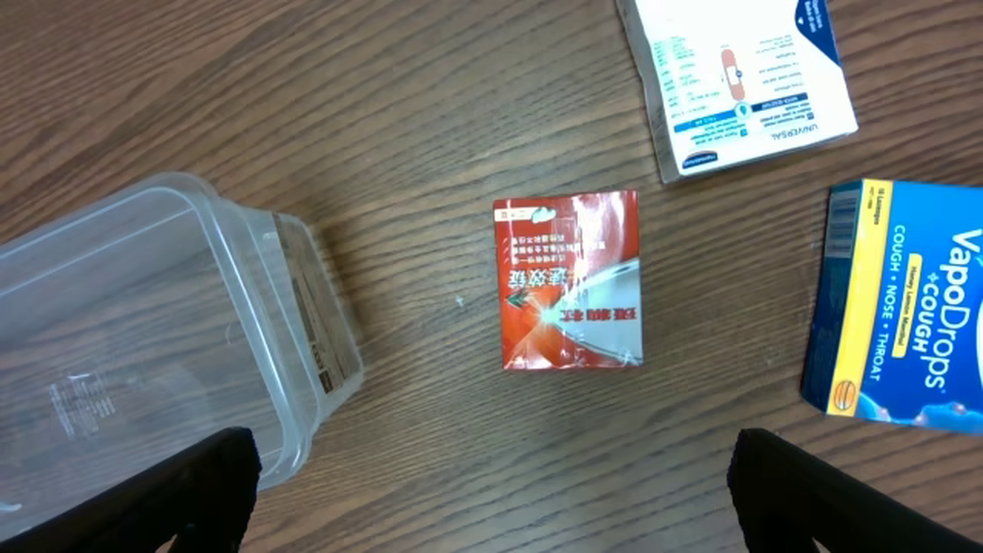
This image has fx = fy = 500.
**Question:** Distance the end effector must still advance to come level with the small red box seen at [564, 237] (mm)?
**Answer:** 158

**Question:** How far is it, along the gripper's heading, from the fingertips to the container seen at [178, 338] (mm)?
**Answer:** 192

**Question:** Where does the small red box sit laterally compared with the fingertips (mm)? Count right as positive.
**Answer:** 37

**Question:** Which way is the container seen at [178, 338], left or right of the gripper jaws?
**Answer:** left

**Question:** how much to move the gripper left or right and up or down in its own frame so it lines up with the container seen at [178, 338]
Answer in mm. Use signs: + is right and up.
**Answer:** (-195, -94)

